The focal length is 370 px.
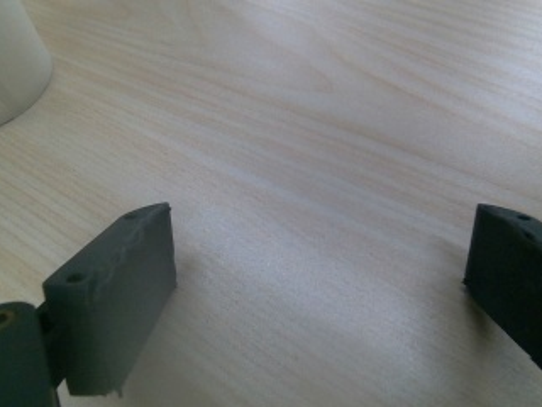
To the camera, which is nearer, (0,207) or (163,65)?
(0,207)

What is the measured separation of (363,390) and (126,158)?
0.103 m

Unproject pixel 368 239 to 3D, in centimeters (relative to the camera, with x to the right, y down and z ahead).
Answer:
(3.0, 1.1, 11.2)

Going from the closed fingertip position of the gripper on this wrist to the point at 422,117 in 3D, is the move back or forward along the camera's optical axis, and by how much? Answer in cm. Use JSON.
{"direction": "forward", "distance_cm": 2.3}

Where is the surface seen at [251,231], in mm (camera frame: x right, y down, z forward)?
(-6, 9, 114)

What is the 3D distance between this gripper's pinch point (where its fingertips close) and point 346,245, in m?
0.011

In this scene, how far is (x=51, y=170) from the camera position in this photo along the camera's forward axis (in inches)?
5.00

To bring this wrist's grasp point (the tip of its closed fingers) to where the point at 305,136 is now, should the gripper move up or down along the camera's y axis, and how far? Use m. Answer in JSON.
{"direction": "up", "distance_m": 0.030}

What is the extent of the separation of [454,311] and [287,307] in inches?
1.85

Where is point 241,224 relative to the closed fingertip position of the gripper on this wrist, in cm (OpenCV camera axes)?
(-2.4, 0.0, 0.4)

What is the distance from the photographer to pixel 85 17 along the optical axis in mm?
168

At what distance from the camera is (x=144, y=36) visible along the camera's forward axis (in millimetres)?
161

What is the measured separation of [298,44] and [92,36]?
0.089 meters

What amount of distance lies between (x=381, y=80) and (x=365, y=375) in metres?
0.108

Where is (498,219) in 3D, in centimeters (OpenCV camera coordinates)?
(5.0, 0.4, 7.8)

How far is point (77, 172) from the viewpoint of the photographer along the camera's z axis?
0.415ft

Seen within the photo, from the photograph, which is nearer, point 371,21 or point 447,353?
point 447,353

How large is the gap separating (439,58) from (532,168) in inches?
2.30

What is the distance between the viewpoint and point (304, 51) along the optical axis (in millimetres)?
153

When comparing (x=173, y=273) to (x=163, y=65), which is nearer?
(x=173, y=273)

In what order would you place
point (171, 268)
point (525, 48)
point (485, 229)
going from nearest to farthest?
point (485, 229) → point (171, 268) → point (525, 48)

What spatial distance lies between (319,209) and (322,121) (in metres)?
0.037

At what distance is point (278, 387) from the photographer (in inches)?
3.62

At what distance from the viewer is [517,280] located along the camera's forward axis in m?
0.073

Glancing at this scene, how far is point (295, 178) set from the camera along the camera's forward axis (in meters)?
0.123

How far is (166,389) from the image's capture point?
0.304 ft

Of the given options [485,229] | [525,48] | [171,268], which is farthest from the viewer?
[525,48]
